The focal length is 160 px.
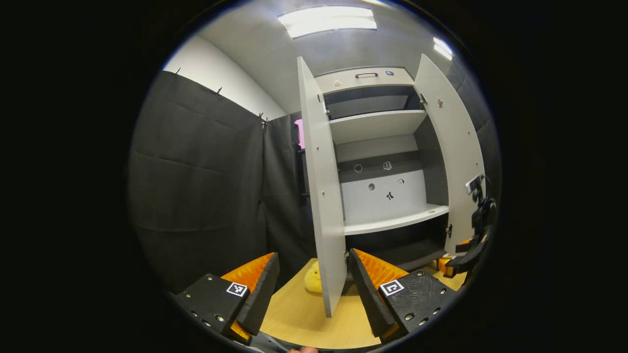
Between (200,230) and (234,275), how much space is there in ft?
3.223

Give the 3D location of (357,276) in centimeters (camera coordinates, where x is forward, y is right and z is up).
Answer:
(10.6, 3.9, -9.6)

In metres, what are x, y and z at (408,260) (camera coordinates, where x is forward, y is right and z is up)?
(0.422, 0.355, -0.342)

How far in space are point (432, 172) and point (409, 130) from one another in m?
0.259

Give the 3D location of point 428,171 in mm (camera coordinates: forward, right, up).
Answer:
(579, 534, 36)

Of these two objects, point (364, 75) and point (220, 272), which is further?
point (220, 272)

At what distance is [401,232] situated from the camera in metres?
0.588

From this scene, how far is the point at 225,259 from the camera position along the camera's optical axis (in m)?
0.830

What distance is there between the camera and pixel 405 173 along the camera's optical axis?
647 millimetres

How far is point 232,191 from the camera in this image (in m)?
1.070

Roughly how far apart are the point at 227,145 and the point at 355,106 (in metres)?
1.012

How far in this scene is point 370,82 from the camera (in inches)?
20.85

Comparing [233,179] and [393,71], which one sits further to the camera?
[233,179]

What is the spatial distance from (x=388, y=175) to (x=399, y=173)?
0.058m

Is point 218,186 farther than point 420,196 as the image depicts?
Yes

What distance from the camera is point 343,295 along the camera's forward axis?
0.409 meters

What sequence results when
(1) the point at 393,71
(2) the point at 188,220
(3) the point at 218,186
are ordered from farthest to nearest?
(3) the point at 218,186 → (2) the point at 188,220 → (1) the point at 393,71

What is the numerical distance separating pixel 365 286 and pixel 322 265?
7.24 inches

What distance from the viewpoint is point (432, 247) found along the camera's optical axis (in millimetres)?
453

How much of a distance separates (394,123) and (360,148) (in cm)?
23.0

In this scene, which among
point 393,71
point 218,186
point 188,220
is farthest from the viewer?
point 218,186

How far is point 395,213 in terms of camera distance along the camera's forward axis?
2.101 feet

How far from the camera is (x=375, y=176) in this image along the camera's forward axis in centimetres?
70.3
